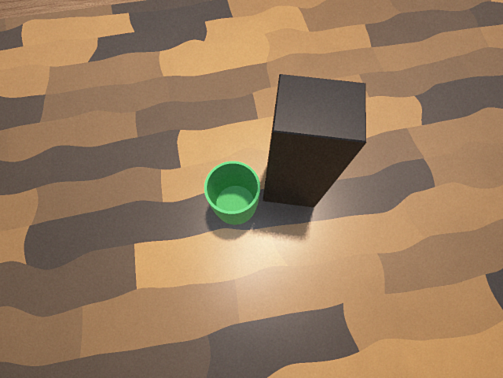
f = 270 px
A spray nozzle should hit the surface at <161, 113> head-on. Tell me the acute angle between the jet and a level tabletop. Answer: 90°.
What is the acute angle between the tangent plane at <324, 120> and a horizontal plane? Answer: 0°.
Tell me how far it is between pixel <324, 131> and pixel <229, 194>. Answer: 14.4 cm.
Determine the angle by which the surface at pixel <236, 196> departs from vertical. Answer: 90°.
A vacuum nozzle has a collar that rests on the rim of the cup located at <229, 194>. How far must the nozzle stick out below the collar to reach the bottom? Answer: 4.9 cm.
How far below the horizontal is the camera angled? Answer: 70°.
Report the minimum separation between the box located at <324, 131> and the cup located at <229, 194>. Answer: 0.4 cm.
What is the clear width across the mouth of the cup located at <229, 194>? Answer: 4.2 cm.
